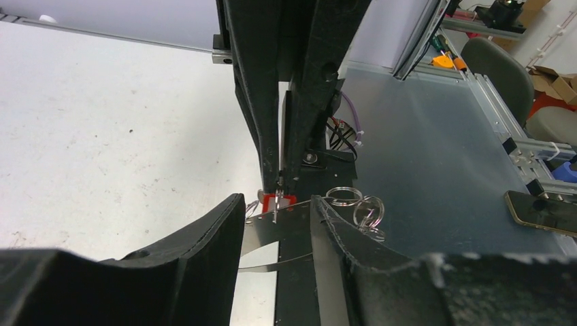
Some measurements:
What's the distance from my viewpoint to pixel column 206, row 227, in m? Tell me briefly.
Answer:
The distance from the camera to pixel column 206, row 227 is 0.099 metres.
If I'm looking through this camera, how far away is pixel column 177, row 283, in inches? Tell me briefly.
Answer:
The distance from the camera to pixel column 177, row 283 is 2.4 inches.
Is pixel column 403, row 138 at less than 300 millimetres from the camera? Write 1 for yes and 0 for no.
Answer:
0
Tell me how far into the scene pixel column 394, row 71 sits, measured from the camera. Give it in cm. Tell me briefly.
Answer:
Pixel column 394, row 71 has a depth from the camera of 78.9 centimetres.
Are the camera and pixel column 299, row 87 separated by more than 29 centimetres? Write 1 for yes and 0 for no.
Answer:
0
